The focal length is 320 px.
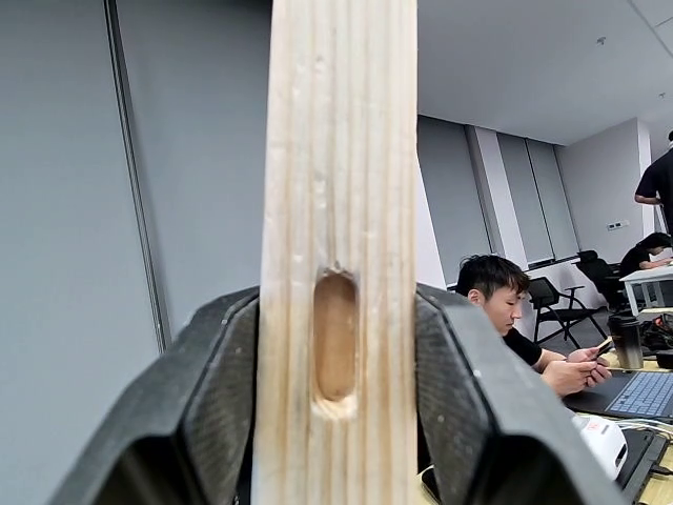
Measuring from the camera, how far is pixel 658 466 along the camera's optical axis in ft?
1.734

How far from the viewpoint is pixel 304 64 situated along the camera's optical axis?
8.4cm

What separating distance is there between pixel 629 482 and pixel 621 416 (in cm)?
26.5

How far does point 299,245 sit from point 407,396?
0.150 ft

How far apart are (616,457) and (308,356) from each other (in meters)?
0.680

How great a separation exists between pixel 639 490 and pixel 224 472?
0.729m

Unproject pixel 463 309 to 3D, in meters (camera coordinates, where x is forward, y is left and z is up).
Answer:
(0.071, -0.028, -0.009)

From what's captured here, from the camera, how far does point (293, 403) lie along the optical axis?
7.6 centimetres

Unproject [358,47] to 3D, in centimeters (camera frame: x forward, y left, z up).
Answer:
(8.5, -0.6, 6.0)

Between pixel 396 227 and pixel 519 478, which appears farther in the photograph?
pixel 396 227

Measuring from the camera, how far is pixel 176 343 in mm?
64

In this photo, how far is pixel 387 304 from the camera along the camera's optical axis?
0.079 m

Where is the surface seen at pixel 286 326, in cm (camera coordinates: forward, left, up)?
(7.6, 1.2, -1.4)

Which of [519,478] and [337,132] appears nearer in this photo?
[519,478]

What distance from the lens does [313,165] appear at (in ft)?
0.268

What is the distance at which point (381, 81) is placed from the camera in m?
0.086

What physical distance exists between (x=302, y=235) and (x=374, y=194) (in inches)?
0.85

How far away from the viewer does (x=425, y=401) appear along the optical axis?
0.244ft

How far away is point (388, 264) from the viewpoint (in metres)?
0.080

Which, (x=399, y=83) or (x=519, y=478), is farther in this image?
(x=399, y=83)

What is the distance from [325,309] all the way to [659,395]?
1.057 meters
